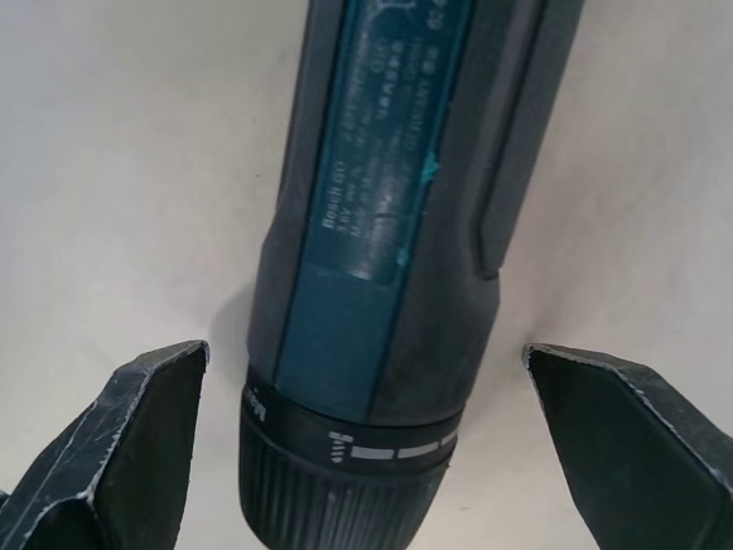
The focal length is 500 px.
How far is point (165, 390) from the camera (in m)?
0.08
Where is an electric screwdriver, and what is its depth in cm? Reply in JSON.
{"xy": [425, 97], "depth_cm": 6.2}
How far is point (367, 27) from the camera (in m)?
0.06
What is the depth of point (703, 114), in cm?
8.4
